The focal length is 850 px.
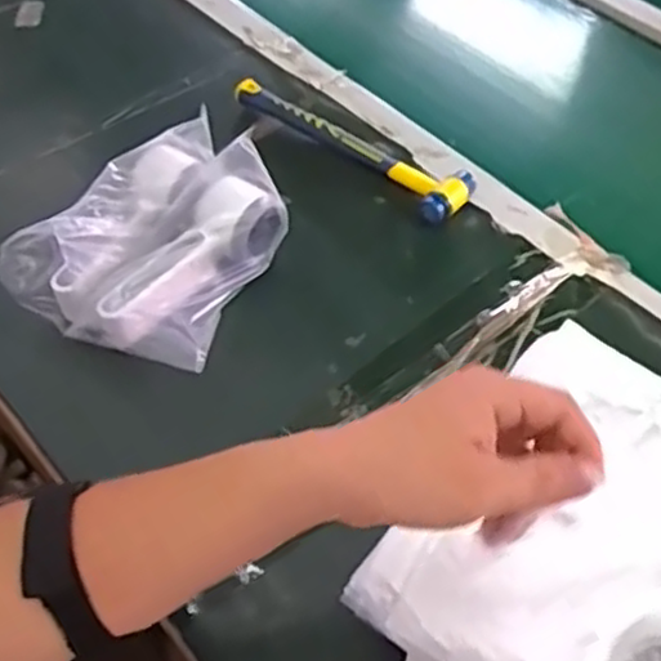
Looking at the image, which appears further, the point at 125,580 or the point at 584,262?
the point at 584,262

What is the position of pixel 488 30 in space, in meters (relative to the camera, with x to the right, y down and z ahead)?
(0.448, -0.849, 2.424)

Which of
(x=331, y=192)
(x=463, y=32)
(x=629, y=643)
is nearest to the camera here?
(x=629, y=643)

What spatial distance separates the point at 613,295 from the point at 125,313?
36.4 cm

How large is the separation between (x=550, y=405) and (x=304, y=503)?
0.398 ft

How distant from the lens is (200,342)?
608 mm

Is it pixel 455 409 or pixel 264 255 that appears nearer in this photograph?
pixel 455 409

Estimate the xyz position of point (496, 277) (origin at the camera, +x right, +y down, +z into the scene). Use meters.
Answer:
(0.133, -0.042, 0.684)

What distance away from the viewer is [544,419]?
0.388 m

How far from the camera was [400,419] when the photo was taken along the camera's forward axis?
0.389 m

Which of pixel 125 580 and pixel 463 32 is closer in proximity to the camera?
pixel 125 580

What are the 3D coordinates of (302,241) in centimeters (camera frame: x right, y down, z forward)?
(-2.4, -7.4, 70.8)

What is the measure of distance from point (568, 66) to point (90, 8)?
1.816 meters

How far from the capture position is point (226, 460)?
0.399 metres

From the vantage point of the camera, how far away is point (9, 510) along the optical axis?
0.405 meters

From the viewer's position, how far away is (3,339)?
0.687 metres

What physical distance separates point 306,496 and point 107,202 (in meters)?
0.331

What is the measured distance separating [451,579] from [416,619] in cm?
2.9

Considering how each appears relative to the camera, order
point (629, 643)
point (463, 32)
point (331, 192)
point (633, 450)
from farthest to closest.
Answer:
1. point (463, 32)
2. point (331, 192)
3. point (633, 450)
4. point (629, 643)

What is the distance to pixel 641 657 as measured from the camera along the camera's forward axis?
0.300 metres

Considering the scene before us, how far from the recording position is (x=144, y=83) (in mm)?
837

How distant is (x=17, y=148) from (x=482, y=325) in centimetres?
45.1

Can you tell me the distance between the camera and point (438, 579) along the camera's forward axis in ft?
1.560
